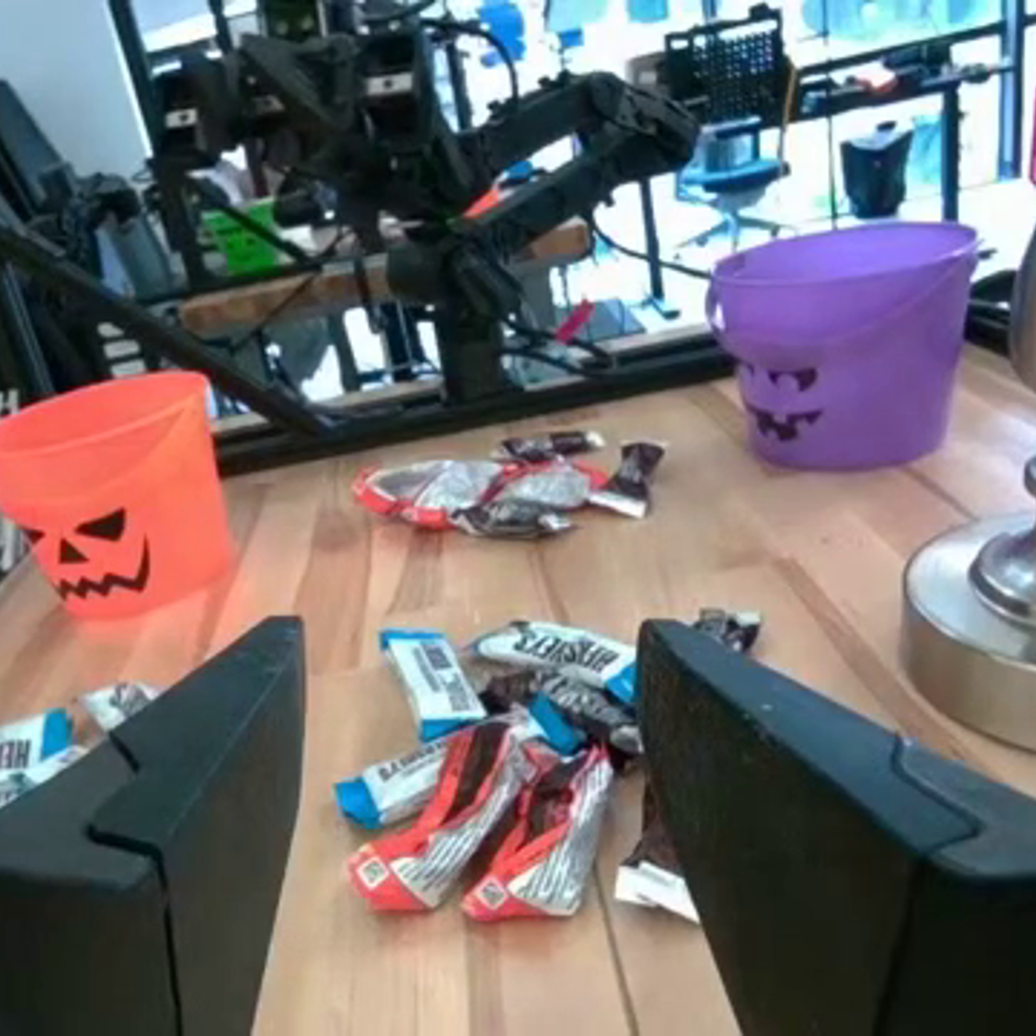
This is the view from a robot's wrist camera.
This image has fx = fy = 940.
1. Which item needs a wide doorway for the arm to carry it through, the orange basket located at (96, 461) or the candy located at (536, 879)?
The orange basket
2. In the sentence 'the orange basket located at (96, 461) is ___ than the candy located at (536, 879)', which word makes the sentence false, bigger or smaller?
Smaller
